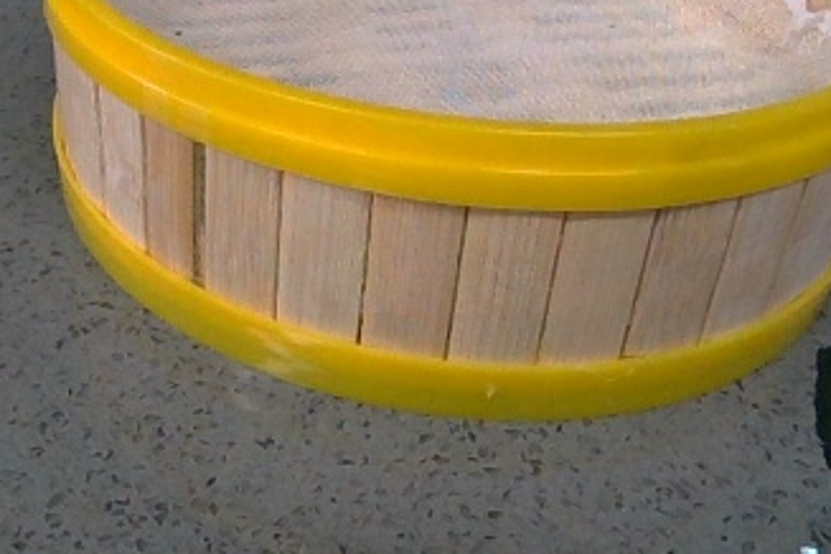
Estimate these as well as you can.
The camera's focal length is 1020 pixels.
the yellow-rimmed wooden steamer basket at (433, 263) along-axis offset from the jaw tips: 7.6 centimetres
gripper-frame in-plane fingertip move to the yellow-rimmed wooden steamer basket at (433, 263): Right by 1.7 centimetres and down by 4.0 centimetres
